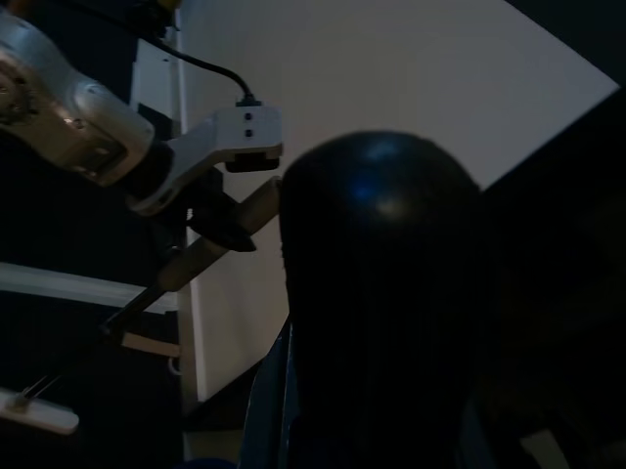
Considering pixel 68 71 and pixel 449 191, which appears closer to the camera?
pixel 449 191

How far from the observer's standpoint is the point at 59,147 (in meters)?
0.237

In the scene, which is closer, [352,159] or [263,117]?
[352,159]

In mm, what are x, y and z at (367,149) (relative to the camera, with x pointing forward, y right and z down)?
(68, 9, -14)

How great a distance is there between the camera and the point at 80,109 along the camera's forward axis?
236 mm

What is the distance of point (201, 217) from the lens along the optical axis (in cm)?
29.5

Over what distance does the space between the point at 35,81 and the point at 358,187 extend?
24.3 centimetres

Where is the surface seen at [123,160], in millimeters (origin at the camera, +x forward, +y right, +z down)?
(253, -122, -44)

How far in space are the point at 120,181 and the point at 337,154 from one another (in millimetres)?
234

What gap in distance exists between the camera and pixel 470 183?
0.259ft

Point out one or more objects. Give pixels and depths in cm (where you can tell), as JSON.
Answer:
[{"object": "stick", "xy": [187, 265]}, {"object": "black rounded handle", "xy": [382, 292], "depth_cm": 6.0}]

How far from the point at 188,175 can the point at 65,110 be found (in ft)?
0.255

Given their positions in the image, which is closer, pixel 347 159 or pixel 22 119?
pixel 347 159

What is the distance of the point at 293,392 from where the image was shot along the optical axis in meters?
0.070

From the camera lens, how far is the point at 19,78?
21.9cm

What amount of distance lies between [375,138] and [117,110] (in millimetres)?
227

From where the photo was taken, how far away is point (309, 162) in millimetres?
68

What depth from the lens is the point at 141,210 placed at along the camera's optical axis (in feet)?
0.881
